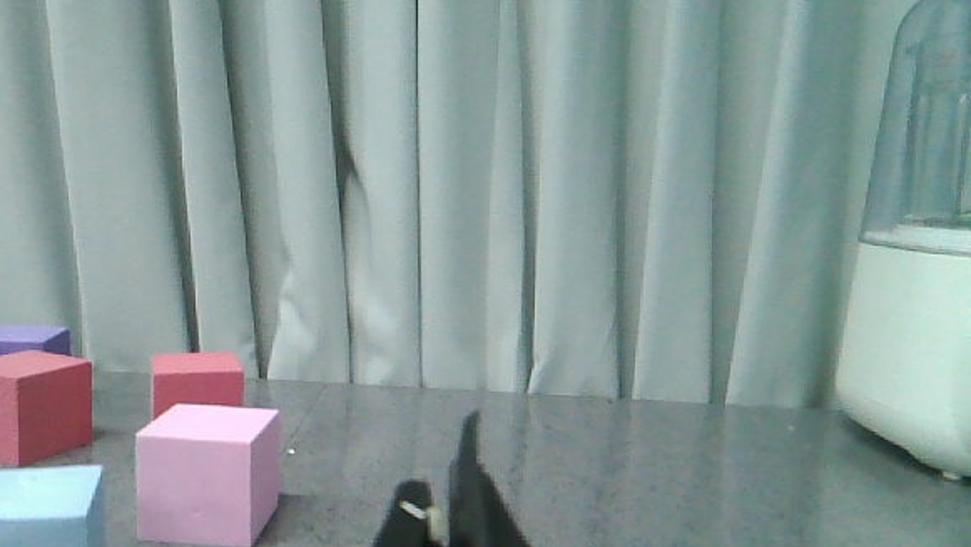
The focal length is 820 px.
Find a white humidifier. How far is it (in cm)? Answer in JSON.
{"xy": [913, 318], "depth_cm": 61.9}
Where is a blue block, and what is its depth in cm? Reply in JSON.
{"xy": [17, 529], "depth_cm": 33.9}
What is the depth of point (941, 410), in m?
0.595
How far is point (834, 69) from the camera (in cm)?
73.2
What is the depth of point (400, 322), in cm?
78.1
